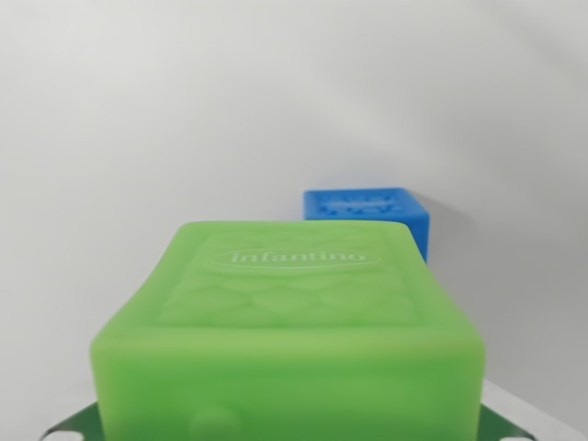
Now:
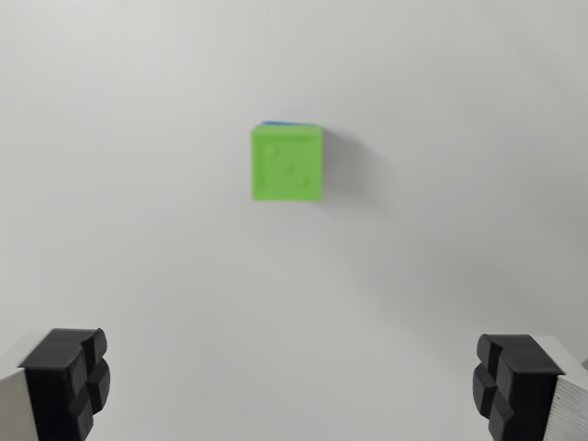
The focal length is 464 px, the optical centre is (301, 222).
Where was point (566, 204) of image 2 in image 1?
out of view
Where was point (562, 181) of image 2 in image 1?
out of view
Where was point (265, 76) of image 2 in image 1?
[304, 108]
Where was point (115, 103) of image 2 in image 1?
[38, 183]
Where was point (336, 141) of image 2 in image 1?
[441, 208]
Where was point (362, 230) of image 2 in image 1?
[493, 354]
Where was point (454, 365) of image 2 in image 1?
out of view
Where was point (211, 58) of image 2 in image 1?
[202, 85]
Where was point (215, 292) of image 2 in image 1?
out of view
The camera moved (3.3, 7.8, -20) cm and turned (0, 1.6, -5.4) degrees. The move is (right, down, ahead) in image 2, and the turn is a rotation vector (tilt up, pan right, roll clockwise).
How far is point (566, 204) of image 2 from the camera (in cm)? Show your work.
Same point in image 1: out of view, so can't triangulate
Depth by eye ≈ 47.0 cm
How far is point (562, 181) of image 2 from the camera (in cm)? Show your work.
Same point in image 1: out of view, so can't triangulate
Depth by eye ≈ 46.4 cm
